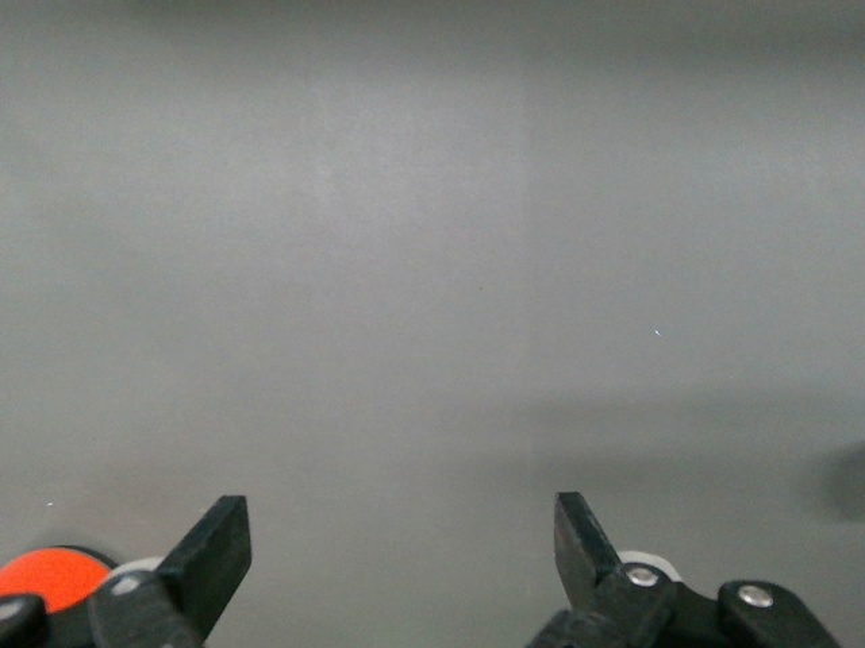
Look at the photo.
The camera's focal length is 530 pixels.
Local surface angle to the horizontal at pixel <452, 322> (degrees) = 0
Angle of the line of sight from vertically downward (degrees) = 8
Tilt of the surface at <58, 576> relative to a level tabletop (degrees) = 31
